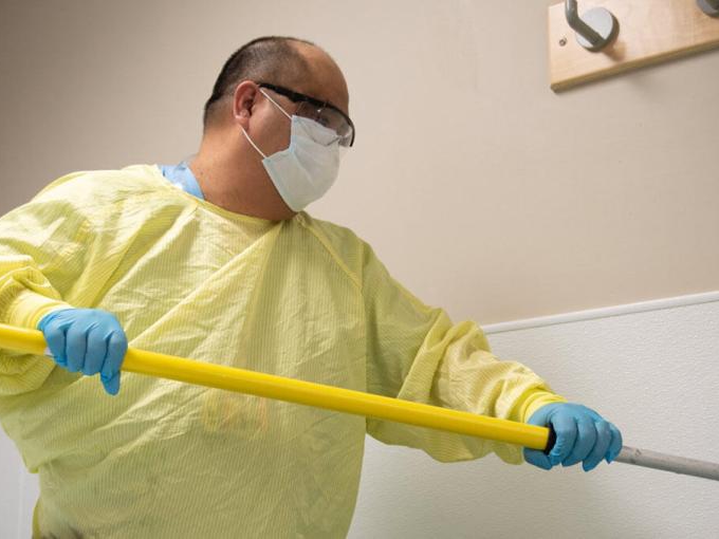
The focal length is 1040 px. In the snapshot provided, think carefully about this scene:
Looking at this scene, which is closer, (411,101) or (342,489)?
(342,489)

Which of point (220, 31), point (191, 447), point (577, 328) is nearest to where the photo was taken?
point (191, 447)

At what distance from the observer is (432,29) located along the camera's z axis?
201 cm

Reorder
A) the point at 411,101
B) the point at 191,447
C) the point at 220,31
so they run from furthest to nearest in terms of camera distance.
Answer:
the point at 220,31 > the point at 411,101 > the point at 191,447

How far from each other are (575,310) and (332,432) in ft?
1.57

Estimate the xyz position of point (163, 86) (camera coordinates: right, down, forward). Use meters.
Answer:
(-0.46, -0.43, 2.45)

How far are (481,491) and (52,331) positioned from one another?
0.82m

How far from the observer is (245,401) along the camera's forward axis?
4.72 ft

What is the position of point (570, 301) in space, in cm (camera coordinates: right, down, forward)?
(35, 5, 172)

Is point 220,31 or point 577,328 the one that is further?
point 220,31

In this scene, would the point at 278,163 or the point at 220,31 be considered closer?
the point at 278,163

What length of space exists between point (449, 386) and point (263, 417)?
0.97ft

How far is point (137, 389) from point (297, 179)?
41 cm

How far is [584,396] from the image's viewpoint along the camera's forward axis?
166 cm

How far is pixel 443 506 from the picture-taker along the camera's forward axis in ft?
5.78

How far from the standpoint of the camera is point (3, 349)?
4.34 feet

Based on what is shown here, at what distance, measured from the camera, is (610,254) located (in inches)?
66.5

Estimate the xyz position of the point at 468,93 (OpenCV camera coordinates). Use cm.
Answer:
(20, -33, 193)

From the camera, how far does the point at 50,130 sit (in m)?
2.67

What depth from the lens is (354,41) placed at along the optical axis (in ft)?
6.99

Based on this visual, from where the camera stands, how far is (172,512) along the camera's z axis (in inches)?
54.5

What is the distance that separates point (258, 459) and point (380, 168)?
2.54 feet

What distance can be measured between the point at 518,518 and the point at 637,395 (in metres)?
0.28
